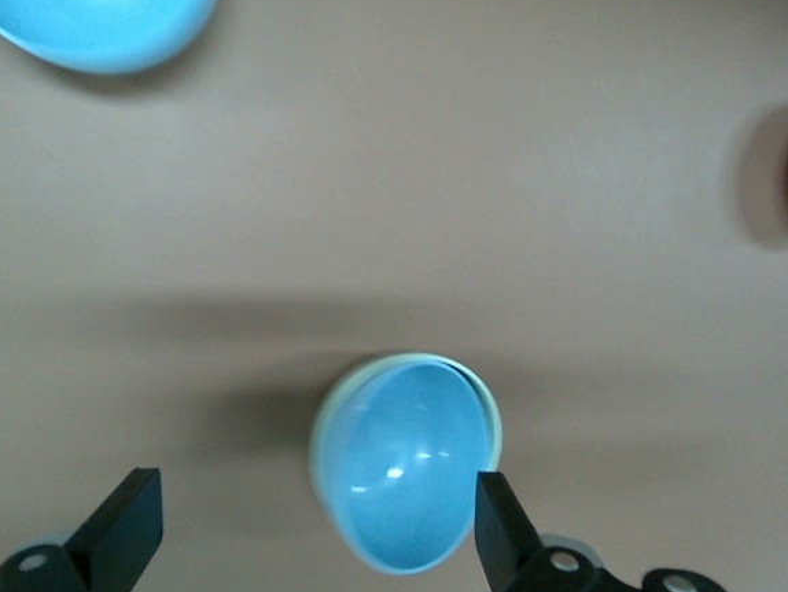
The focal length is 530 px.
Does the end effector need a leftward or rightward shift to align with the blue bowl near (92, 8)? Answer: left
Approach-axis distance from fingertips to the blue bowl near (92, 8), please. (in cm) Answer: 17.0 centimetres
